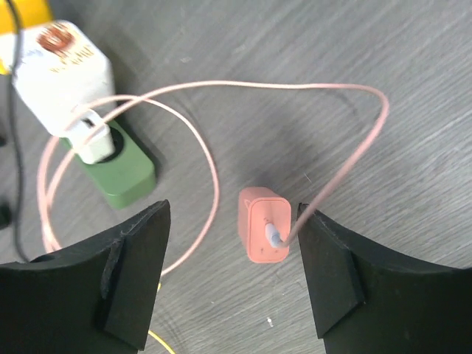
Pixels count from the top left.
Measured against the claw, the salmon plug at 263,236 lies right.
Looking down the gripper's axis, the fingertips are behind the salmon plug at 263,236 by 0.005 metres.
